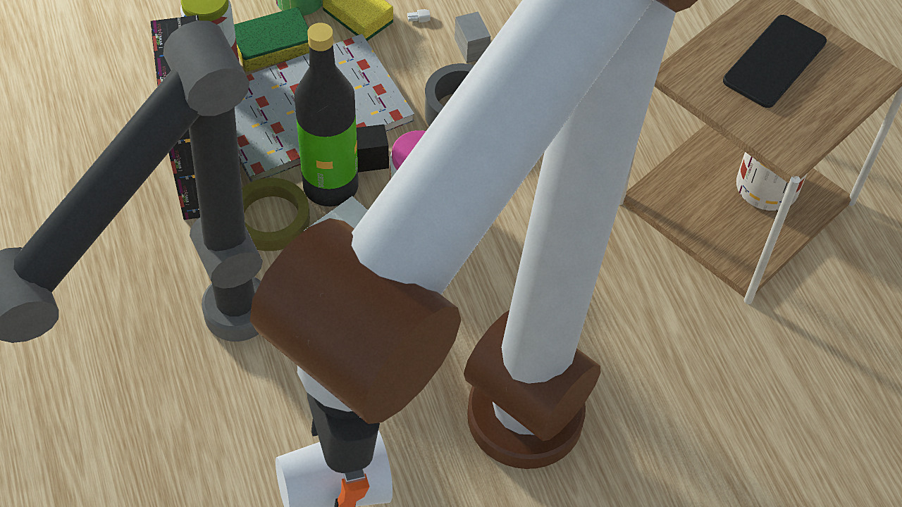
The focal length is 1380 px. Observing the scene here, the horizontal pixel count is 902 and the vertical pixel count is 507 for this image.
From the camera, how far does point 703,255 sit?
1832 millimetres

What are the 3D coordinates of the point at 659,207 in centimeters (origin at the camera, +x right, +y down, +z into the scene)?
(28.3, -6.2, 187.4)

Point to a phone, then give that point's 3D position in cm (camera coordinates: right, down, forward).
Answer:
[774, 60], at (39.4, -23.4, 168.4)

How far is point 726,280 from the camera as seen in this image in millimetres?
1818

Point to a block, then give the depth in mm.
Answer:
[372,148], 1870 mm

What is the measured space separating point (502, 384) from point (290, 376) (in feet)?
0.99

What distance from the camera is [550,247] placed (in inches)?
54.09

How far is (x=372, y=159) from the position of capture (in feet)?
6.20

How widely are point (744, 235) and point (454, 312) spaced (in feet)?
2.98

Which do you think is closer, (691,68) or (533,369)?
(533,369)

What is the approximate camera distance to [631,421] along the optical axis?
1706mm

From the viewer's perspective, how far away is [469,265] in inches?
71.95

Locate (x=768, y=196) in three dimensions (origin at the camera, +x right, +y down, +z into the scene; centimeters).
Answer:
(42.3, -7.6, 184.5)

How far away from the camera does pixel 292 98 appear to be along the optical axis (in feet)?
6.43

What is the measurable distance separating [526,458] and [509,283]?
0.881 ft

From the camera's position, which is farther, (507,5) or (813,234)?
(507,5)

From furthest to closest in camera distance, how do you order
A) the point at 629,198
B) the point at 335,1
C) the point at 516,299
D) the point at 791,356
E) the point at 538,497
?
the point at 335,1, the point at 629,198, the point at 791,356, the point at 538,497, the point at 516,299

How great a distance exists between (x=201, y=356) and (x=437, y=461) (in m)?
0.33

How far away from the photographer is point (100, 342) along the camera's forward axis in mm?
1745
